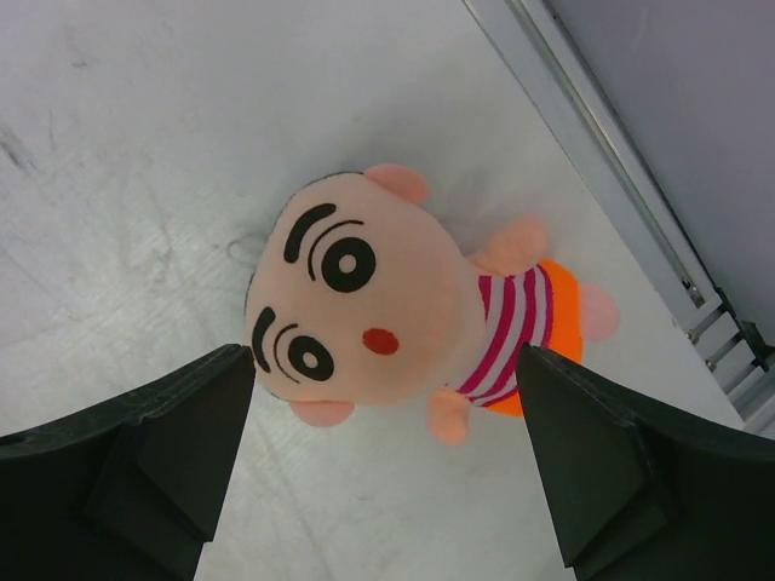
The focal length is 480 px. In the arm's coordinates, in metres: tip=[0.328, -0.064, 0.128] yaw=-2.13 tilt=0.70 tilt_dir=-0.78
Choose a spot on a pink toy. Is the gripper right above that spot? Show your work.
Pink toy: pixel (369, 311)
Going straight down, the gripper lands at: (359, 320)
Offset right in the picture ≈ 0.004 m
Offset up in the picture ≈ 0.003 m
Picture right, in the arm's axes = (cos(yaw), sin(yaw)) = (cos(-2.13), sin(-2.13)) = (-0.531, -0.848)
Picture up, in the arm's axes = (-sin(yaw), cos(yaw)) = (0.848, -0.531)
Move = offset right * picture right + offset up * picture up = 0.004 * (-0.531, -0.848) + 0.003 * (0.848, -0.531) = (0.000, -0.005) m
New position = tip + move = (0.328, -0.064) + (0.000, -0.005) = (0.328, -0.069) m
Distance to move = sqrt(0.000^2 + (-0.005)^2) = 0.005 m
Lined up (within 0.02 m)? 0.005 < 0.02, so yes
